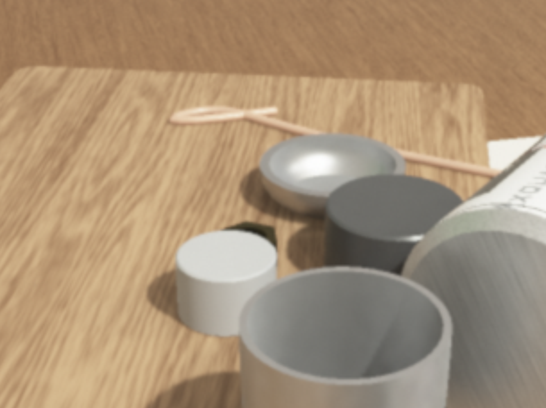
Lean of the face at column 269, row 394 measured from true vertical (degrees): 1°
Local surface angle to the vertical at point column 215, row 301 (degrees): 0°
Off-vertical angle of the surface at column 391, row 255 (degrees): 0°
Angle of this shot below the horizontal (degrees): 28°
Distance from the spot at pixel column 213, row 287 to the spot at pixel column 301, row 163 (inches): 4.6in
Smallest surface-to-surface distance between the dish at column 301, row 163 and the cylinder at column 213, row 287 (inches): 1.7in
